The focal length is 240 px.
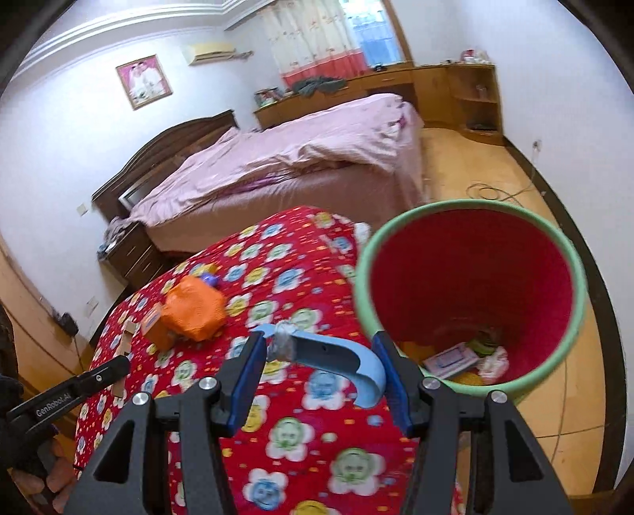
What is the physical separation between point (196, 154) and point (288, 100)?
1.608m

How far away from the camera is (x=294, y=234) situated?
0.377 metres

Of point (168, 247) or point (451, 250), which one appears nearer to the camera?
point (451, 250)

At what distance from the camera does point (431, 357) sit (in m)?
0.359

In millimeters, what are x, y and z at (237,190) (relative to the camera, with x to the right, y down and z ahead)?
(-384, -406, 1069)

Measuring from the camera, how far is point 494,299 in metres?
0.317

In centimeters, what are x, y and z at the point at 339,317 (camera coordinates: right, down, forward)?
(2.1, 4.0, 22.9)

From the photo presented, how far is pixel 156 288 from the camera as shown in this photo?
0.433 metres

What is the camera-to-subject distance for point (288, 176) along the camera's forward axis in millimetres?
919

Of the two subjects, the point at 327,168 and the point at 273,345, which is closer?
the point at 273,345

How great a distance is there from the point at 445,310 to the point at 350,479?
1.086 feet

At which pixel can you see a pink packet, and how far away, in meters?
[450, 361], 0.340 meters

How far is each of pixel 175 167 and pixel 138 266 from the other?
43.95 inches

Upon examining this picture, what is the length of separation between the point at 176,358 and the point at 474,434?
32.3 cm

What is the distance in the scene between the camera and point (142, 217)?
1.548 m

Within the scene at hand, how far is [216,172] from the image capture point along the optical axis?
1.431 metres

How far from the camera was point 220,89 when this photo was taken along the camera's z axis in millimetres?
2391

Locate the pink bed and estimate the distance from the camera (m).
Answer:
(297, 159), 0.854 m
